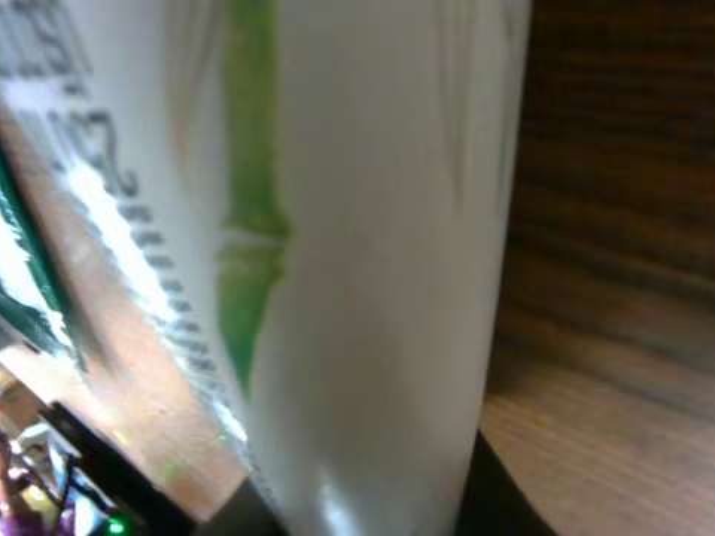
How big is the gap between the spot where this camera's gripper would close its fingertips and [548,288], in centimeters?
4.6

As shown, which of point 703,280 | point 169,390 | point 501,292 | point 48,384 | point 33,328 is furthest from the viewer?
point 48,384

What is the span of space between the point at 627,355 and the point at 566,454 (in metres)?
0.028

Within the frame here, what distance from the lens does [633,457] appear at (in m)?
0.078

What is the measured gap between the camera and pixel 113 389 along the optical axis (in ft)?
0.968

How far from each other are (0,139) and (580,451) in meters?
0.220

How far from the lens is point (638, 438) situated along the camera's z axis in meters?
0.076

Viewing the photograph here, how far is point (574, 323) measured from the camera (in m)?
0.073

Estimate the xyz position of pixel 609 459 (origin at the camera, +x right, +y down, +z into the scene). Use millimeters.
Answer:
(44, 33, 82)

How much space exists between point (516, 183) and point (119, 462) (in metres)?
0.485

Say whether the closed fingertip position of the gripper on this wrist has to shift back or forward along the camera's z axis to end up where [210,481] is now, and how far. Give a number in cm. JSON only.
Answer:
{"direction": "forward", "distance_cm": 17.6}

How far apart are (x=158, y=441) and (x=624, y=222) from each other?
0.305m

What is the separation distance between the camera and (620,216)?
6.1 centimetres

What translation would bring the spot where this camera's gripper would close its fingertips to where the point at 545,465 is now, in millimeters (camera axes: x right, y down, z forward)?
(33, 4, -2)

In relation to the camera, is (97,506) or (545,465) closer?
(545,465)

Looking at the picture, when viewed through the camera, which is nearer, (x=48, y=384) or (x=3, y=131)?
(x=3, y=131)

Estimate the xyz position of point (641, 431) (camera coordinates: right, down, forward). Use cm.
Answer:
(4.5, 2.6, 7.5)

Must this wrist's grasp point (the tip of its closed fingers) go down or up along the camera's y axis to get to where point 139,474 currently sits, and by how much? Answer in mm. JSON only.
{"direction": "down", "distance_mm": 143}

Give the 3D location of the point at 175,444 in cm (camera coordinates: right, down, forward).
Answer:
(-10.2, 9.9, 27.5)

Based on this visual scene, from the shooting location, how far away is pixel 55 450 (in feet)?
1.687

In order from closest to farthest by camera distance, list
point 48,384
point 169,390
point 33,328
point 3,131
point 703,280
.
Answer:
1. point 703,280
2. point 3,131
3. point 169,390
4. point 33,328
5. point 48,384

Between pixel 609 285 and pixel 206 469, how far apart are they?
25.3cm

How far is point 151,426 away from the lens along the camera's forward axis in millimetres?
288

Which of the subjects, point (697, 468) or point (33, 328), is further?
point (33, 328)

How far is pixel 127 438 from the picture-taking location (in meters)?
0.363

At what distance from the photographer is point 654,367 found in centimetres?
6.8
